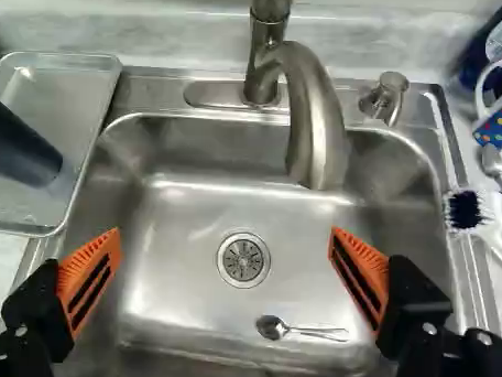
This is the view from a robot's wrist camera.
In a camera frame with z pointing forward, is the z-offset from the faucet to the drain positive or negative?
Positive

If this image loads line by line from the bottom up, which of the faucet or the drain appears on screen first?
The drain

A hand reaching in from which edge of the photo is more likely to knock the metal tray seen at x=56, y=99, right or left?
Left

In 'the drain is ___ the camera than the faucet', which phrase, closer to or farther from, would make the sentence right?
Farther from

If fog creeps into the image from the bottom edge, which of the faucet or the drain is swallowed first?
The drain

